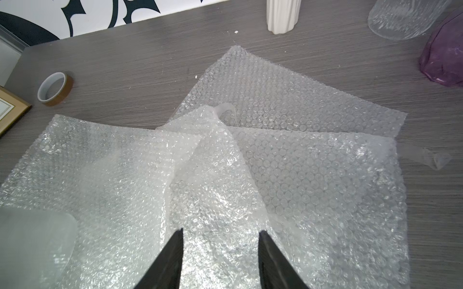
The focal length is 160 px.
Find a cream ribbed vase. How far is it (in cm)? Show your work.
Location: (282, 9)
Endpoints: (267, 17), (298, 17)
Size in the image = 298 − 267 = 31 px
Real size ≈ 5.5 cm
Distance from the camera = focal length × real size ÷ size in the image = 160 × 5.5 ÷ 31 = 28.4 cm
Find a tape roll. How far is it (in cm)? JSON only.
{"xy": [50, 101], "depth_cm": 39.4}
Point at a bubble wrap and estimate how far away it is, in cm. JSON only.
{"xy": [92, 171], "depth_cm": 29.7}
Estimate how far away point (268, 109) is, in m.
0.262
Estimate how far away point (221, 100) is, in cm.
29.0
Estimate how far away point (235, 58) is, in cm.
31.6
